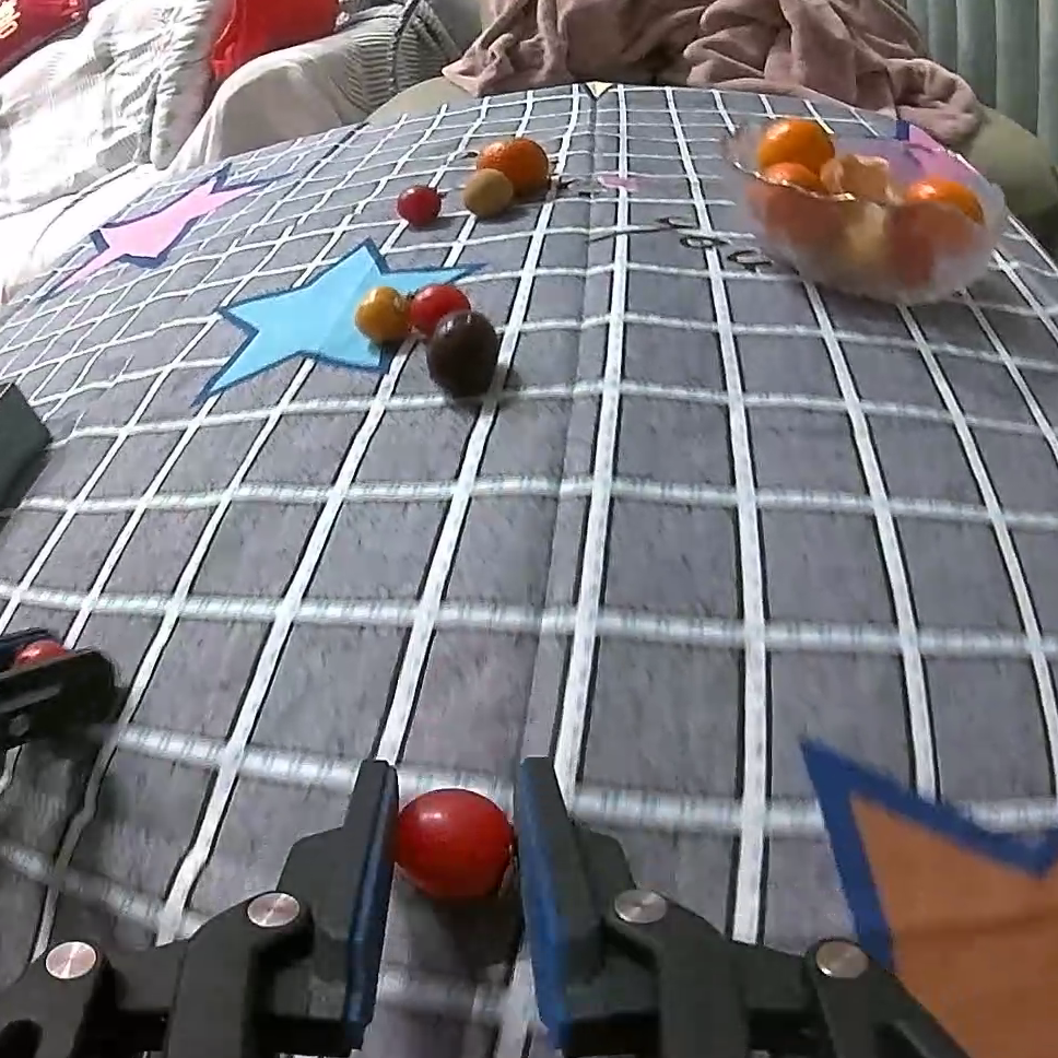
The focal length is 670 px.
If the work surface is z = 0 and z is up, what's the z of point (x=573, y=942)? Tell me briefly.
Relative to the work surface, the height of point (x=573, y=942) is 45 millimetres.
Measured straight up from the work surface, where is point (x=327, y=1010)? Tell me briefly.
Point (x=327, y=1010) is 53 millimetres above the work surface.
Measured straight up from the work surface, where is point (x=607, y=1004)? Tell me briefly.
Measured up from the work surface, point (x=607, y=1004) is at 47 millimetres.
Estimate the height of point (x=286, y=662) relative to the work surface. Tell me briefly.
Relative to the work surface, the height of point (x=286, y=662) is 0 millimetres.
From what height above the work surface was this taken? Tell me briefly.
The lens's height over the work surface is 129 millimetres.
